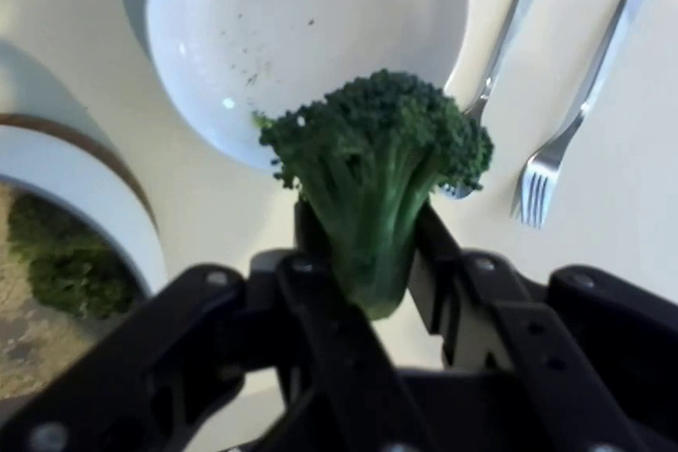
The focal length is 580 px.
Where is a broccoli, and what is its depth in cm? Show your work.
Location: (377, 144)
Edges: (318, 220), (479, 125)
Size in pixels = sqrt((479 - 318)^2 + (220 - 125)^2) = 187 px
Real size ≈ 4.9 cm
Distance = focal length * real size / size in pixels = 580 * 4.9 / 187 = 15.2 cm
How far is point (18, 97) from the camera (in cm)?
35.0
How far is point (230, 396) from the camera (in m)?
0.123
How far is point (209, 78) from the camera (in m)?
0.352
